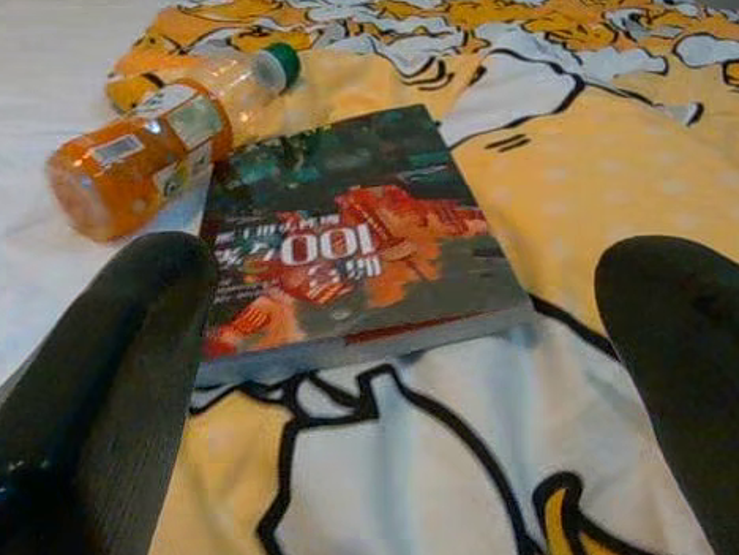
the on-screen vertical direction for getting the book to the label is up
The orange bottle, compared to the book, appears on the left side in the image.
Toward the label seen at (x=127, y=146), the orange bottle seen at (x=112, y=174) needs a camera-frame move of 0.004 meters to the right, 0.015 meters up and 0.009 meters forward.
